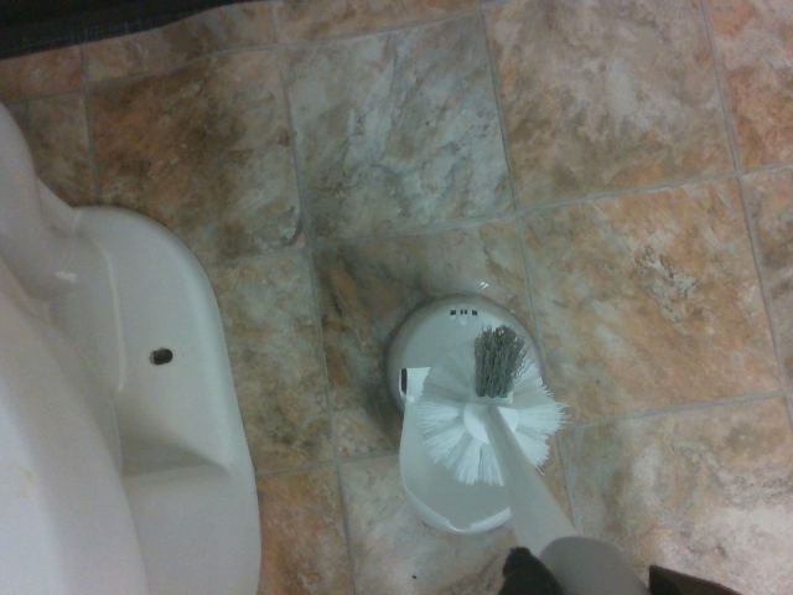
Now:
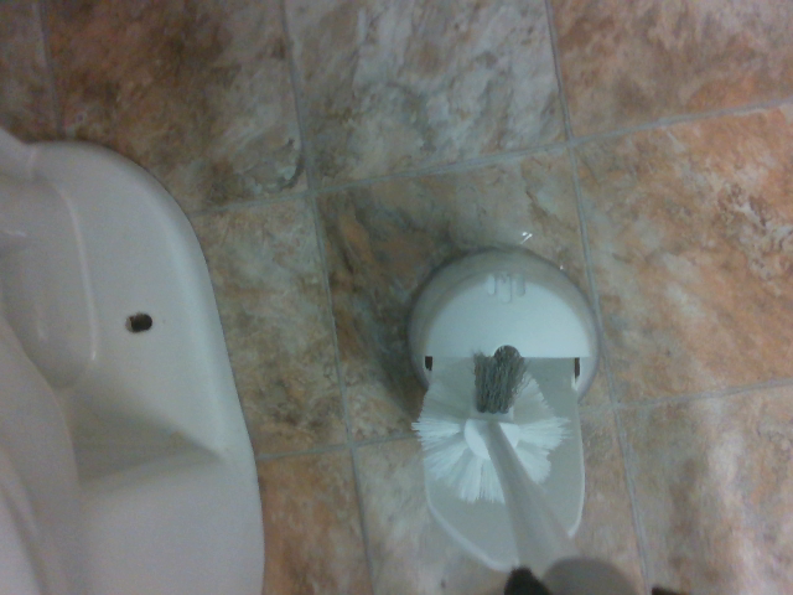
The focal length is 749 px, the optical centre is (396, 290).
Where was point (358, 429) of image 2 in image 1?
[344, 448]
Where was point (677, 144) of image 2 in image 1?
[601, 214]
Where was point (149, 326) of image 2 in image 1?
[169, 359]
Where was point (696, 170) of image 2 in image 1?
[617, 234]
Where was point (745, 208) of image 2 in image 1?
[656, 265]
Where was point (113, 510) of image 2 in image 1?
[144, 500]
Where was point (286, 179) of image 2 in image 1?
[288, 238]
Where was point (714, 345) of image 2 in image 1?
[635, 375]
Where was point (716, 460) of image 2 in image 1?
[639, 470]
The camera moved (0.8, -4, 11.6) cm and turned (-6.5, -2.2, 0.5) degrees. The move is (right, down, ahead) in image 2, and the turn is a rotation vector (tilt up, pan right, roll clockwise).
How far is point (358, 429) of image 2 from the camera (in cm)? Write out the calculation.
In image 1: (344, 448)
Lens distortion: small
With the camera's turn undone = (344, 448) rotated by (6.5, 2.2, -0.5) degrees = (374, 361)
Parallax in y = 361 - 429 = -68 px
Pixels from centre = 361 - 290 = 71 px
Depth = (focal length * move down - pixels from centre * move ahead) / parallax = (749 * (-4) - 71 * 11.6) / (-68) = (-2996 - 823.6) / (-68) = -3819.6 / (-68) = 56.2 cm
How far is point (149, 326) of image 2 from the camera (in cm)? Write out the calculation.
In image 1: (169, 359)
Lens distortion: small
With the camera's turn undone = (169, 359) rotated by (6.5, 2.2, -0.5) degrees = (201, 275)
Parallax in x = 201 - 149 = 52 px
Pixels from centre = 201 - 396 = -195 px
Depth = (focal length * move right - pixels from centre * move ahead) / parallax = (749 * 0.8 - (-195) * 11.6) / 52 = (599.2 - (-2262)) / 52 = 2861.2 / 52 = 55.0 cm
